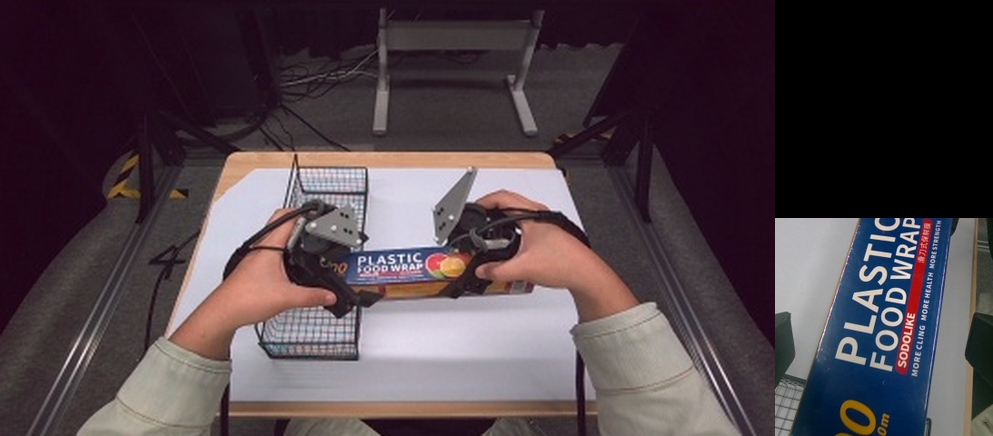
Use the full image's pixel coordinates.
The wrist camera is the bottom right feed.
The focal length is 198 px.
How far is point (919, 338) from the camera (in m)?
0.086
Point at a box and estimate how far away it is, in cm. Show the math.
Pixel: (888, 332)
Endpoints: (827, 321), (935, 335)
Size in pixels = sqrt((935 - 827)^2 + (335 - 321)^2) = 109 px
Physical size ≈ 4.9 cm
Distance = focal length * physical size / size in pixels = 198 * 4.9 / 109 = 8.9 cm
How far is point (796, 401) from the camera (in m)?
0.266
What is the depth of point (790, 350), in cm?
8.9
